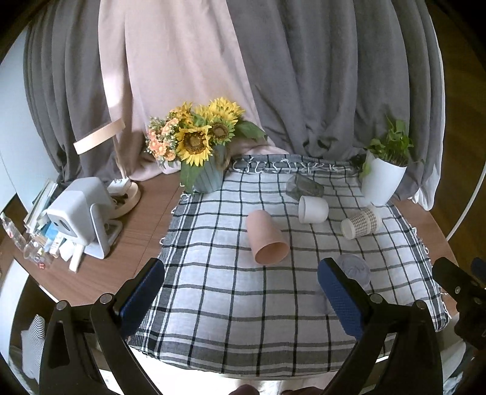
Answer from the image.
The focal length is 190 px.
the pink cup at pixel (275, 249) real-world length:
125 mm.
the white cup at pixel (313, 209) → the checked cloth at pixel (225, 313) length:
305 mm.
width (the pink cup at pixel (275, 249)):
69 mm.
